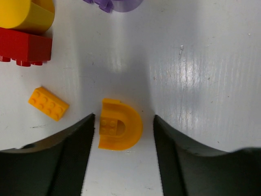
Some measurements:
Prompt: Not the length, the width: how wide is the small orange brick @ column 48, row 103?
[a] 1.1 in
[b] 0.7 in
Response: b

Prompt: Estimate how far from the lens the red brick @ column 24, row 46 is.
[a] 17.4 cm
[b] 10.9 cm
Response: b

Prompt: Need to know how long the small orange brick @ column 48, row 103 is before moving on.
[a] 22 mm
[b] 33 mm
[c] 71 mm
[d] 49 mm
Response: b

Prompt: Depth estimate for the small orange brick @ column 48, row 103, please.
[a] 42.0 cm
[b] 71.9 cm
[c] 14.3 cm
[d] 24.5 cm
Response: c

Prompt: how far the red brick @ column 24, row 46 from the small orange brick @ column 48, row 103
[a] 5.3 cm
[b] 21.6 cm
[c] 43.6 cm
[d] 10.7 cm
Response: a

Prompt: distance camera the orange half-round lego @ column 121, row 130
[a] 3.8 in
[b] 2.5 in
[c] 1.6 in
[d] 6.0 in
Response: d

